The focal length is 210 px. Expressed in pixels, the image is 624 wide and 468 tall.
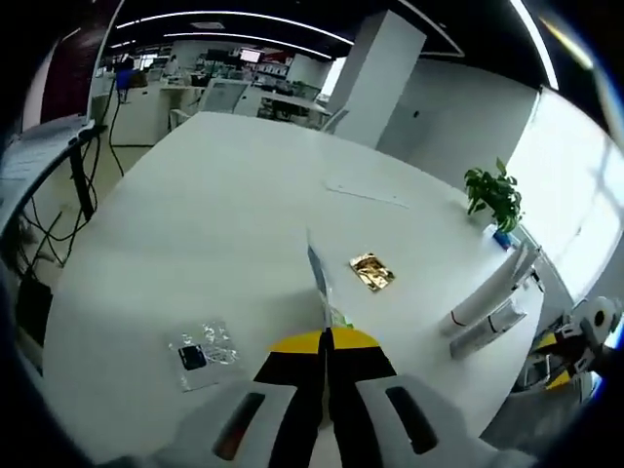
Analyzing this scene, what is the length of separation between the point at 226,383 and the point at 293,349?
0.114 m

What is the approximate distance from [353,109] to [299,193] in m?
2.648

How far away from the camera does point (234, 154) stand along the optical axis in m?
0.457

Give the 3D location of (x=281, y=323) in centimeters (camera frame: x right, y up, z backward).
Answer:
(-3.6, -9.3, -20.0)

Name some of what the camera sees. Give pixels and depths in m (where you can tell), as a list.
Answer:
- small gold foil packet (371, 271): 0.303 m
- round white desk (196, 223): 0.258 m
- crumpled clear wrapper (203, 349)

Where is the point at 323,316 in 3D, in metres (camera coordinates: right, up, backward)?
(0.008, -0.093, -0.221)

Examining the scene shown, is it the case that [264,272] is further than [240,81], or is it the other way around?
[240,81]

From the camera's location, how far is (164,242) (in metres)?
0.214

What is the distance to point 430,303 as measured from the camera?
0.293 metres

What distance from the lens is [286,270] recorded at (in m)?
0.255

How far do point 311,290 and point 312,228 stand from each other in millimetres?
120

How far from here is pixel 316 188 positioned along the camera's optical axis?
0.449 metres

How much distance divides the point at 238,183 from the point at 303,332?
0.292 metres

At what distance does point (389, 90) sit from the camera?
2267 millimetres

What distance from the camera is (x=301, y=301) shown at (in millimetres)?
228

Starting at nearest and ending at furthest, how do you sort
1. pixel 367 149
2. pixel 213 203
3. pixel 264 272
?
pixel 264 272 < pixel 213 203 < pixel 367 149

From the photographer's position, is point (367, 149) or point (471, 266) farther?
point (367, 149)

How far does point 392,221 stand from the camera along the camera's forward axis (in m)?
0.458
